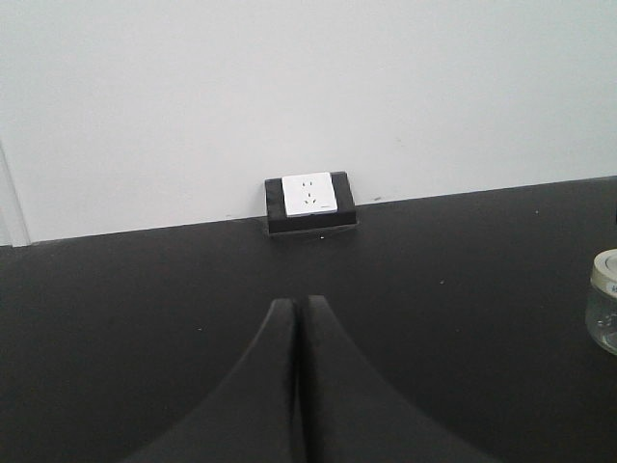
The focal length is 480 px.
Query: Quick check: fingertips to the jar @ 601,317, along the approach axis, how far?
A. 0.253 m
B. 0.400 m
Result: A. 0.253 m
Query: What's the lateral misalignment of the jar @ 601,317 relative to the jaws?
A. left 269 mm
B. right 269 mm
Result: B. right 269 mm
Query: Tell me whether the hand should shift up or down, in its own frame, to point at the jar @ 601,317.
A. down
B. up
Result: A. down
